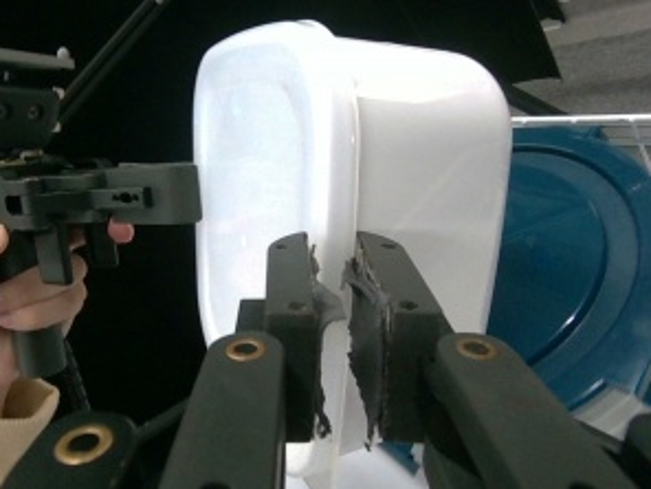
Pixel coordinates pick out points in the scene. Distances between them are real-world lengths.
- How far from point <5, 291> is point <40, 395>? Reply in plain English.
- The estimated distance from point <5, 291> to point <40, 395> is 10.4 cm.
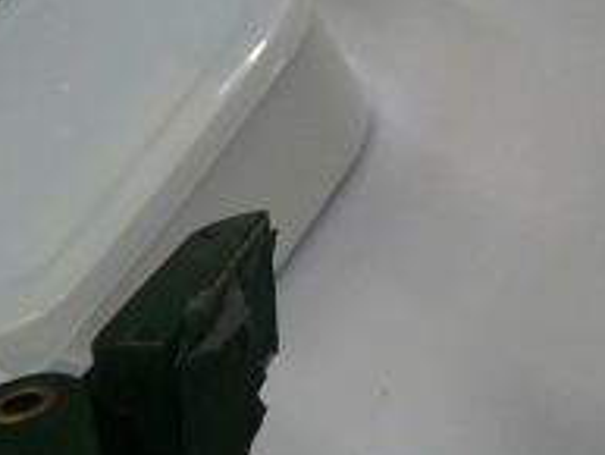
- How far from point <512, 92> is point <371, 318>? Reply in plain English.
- The estimated distance from point <512, 92> to point <371, 318> is 8.2 cm.
